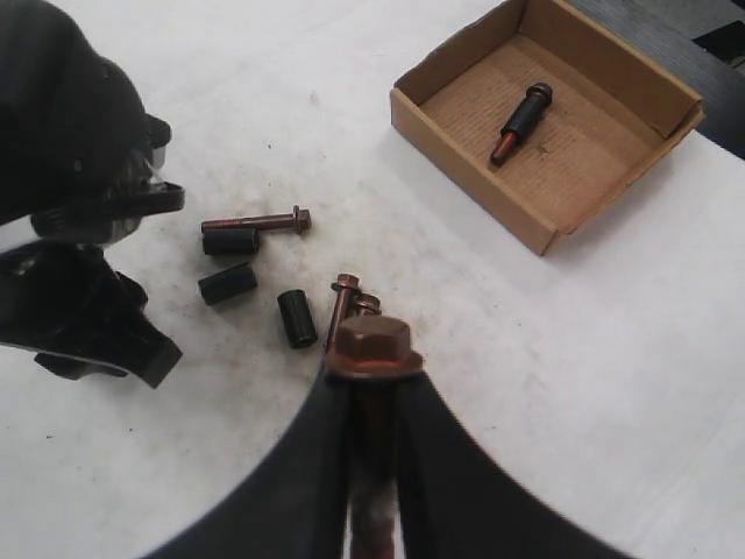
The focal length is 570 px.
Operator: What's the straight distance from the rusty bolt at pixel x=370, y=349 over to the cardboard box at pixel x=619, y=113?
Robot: Best guess: 39.8 centimeters.
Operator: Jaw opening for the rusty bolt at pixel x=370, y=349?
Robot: My estimate is 1.6 centimeters.
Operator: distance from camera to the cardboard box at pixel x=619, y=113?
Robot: Depth: 43.8 centimeters.
